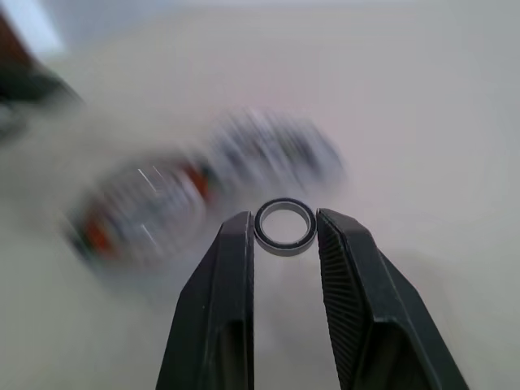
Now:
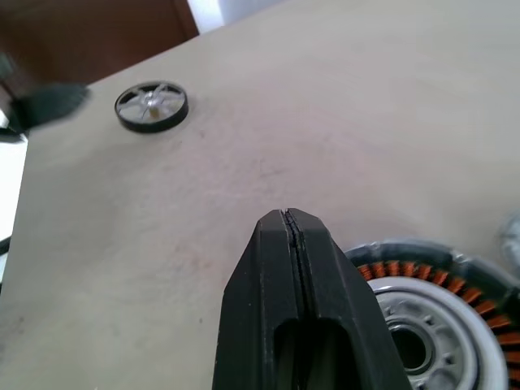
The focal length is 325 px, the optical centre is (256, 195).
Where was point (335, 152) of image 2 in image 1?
[127, 115]
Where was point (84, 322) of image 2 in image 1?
out of view
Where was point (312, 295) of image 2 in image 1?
on the gripper
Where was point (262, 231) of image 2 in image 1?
on the gripper
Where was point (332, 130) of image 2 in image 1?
[127, 102]
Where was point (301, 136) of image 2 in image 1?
[103, 111]
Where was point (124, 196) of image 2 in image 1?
out of view
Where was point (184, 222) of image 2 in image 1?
out of view
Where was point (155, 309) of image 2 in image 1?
out of view
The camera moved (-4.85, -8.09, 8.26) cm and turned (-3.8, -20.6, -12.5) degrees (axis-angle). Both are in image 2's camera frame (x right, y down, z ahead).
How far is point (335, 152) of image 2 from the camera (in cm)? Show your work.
In image 1: (127, 115)
Lens distortion: small
Corrected for the turn = (127, 115) rotated by (3.8, 20.6, 12.5) degrees = (269, 85)
Parallax in y = 85 − 152 = -67 px
Pixels from centre = 85 − 195 = -110 px
Depth = (focal length × move down − pixels from centre × move ahead) ÷ parallax = (325 × (-8.09) − (-110) × 8.26) ÷ (-67) = (-2629.25 − (-908.6)) ÷ (-67) = -1720.65 ÷ (-67) = 25.7 cm
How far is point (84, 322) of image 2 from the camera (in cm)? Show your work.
In image 1: out of view, so can't triangulate
Estimated depth ≈ 20.8 cm
